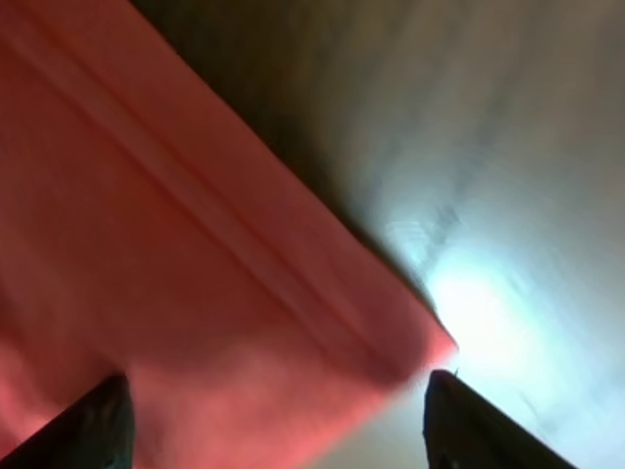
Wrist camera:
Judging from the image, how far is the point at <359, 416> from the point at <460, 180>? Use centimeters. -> 5.7 centimeters
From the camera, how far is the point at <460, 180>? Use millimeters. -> 103 millimeters
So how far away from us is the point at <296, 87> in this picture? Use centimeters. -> 9.2 centimeters
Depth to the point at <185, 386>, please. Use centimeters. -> 11.2 centimeters
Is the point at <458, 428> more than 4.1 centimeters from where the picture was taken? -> yes
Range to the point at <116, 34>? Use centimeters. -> 8.5 centimeters
